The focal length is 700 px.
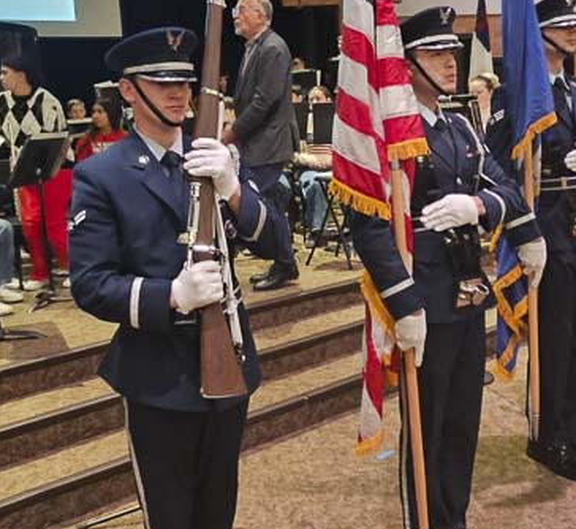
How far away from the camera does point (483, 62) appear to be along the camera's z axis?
22.2 ft

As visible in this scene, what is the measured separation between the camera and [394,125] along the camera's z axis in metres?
2.36

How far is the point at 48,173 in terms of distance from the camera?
429 centimetres

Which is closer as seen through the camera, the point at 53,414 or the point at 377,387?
the point at 377,387

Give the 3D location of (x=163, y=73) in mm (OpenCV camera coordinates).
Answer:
(-319, -491, 1741)

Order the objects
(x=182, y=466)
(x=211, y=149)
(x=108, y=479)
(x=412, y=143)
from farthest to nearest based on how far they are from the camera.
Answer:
(x=108, y=479) > (x=412, y=143) > (x=182, y=466) > (x=211, y=149)

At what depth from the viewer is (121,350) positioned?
1894mm

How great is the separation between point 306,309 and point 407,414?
2.29 m

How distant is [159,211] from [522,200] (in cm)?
150

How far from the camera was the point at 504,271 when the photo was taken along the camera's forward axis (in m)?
3.19

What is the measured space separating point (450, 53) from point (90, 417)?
2.32 m

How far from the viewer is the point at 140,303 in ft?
5.62

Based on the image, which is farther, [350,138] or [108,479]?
[108,479]

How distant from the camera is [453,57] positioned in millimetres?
2494

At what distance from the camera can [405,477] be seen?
2.64 meters

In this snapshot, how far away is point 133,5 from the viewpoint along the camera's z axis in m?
9.33

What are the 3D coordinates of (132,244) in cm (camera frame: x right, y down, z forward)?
(-41, -5, 181)

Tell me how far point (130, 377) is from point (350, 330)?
2.82m

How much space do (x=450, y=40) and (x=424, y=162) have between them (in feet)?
1.40

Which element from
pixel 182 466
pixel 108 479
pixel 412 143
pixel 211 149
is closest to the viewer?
pixel 211 149

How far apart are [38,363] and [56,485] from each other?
83 centimetres

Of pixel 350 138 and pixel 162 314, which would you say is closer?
pixel 162 314

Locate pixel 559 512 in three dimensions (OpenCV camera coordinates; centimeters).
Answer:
(105, 96, 312)
